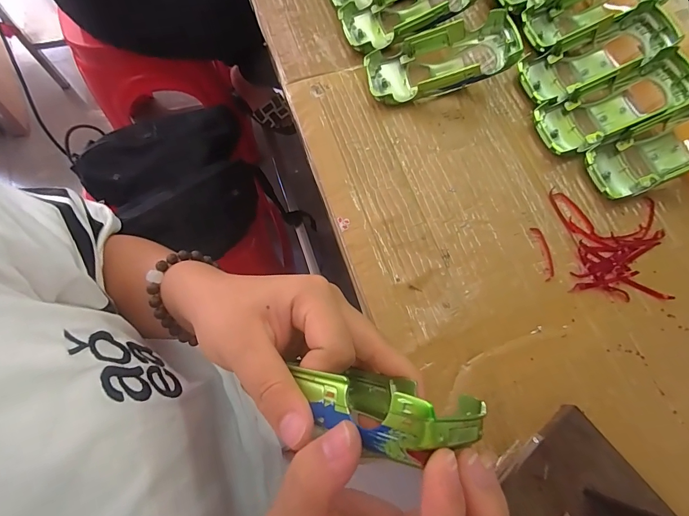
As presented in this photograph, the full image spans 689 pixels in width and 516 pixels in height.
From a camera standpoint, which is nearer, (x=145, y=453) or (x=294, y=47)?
(x=145, y=453)

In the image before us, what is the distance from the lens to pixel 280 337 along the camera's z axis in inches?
7.39

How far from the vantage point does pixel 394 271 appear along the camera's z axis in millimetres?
294

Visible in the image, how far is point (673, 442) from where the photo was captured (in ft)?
0.858

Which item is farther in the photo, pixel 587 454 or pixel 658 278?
pixel 658 278

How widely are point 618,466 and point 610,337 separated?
0.088 m

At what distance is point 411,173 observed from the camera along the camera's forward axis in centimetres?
32.0

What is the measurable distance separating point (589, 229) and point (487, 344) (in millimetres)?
137

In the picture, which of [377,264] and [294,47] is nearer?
[377,264]

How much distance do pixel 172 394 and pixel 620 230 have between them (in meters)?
0.362

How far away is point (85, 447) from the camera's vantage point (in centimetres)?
17.5

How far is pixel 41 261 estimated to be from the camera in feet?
0.693

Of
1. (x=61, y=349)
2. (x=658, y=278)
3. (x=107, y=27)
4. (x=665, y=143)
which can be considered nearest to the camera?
(x=61, y=349)

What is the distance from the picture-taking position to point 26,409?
0.538 feet

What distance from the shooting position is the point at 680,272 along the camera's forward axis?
0.993 ft

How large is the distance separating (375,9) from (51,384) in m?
0.395

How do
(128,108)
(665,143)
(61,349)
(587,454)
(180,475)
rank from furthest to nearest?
(128,108) > (665,143) > (587,454) > (180,475) > (61,349)

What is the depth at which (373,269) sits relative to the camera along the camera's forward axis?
293mm

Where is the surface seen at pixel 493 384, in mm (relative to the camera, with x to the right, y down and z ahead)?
(108, 92, 270)

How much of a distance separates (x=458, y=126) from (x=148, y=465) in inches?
13.40

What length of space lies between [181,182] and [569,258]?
0.525 m

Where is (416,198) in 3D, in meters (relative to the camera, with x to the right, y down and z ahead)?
(0.060, -0.050, 0.311)

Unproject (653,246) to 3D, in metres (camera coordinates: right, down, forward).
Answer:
(0.256, -0.010, 0.305)
